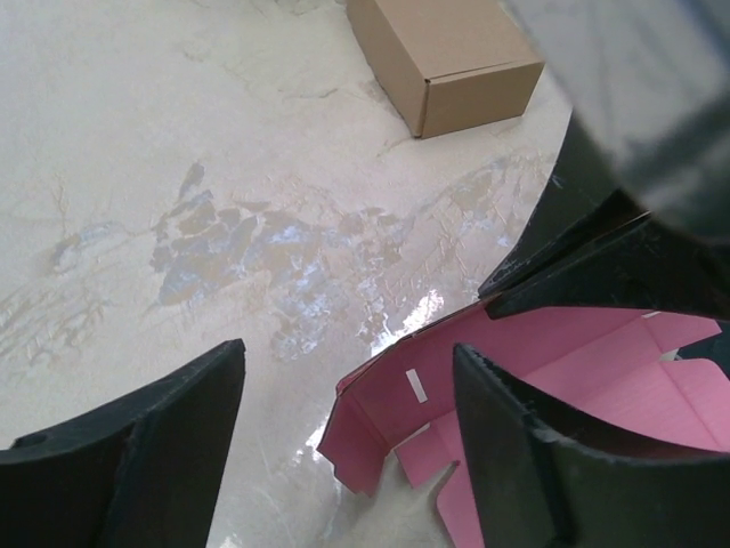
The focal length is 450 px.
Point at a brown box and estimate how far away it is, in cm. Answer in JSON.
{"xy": [457, 67], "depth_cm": 30.7}
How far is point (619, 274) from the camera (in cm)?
9.8
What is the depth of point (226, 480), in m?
0.227
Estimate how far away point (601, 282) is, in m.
0.105
